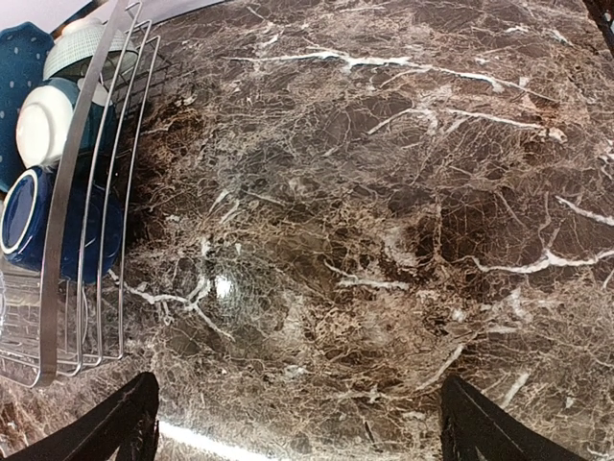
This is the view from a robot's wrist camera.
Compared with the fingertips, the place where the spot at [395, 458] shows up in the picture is lower.
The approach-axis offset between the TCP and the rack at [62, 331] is 6 inches.
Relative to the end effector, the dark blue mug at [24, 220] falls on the left.
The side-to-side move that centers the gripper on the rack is 10 inches to the left.
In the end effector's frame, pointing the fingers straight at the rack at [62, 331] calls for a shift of 10 inches to the left and 5 inches down.
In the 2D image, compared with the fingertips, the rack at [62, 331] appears higher.
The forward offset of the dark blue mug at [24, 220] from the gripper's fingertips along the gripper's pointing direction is 4 inches.
